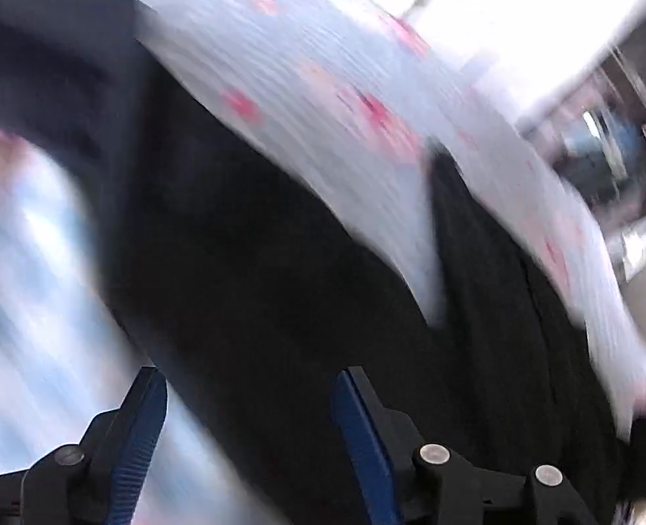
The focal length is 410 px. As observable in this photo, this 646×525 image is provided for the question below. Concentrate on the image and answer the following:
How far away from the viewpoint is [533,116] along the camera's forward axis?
2095mm

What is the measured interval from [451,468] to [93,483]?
7.3 centimetres

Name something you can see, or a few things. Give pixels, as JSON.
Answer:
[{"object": "black garment", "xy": [192, 204]}]

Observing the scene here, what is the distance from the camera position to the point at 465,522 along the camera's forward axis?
0.194 feet

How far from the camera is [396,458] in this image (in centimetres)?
7.9

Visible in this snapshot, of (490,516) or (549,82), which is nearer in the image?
(490,516)

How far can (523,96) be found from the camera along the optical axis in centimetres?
203.8

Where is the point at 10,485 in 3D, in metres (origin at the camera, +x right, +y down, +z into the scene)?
(-0.062, 0.047, 0.055)

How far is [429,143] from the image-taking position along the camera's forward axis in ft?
1.95

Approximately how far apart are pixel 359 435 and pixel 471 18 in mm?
2425

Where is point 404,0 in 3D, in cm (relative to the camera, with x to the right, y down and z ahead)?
(52.5, -146.2, 191.6)

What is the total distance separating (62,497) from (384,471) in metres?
0.06

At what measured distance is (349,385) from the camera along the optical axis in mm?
107

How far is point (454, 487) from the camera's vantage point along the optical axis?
69mm

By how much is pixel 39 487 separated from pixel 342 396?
80 millimetres

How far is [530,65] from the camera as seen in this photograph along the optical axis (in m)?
1.91

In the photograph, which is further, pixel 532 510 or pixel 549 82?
pixel 549 82
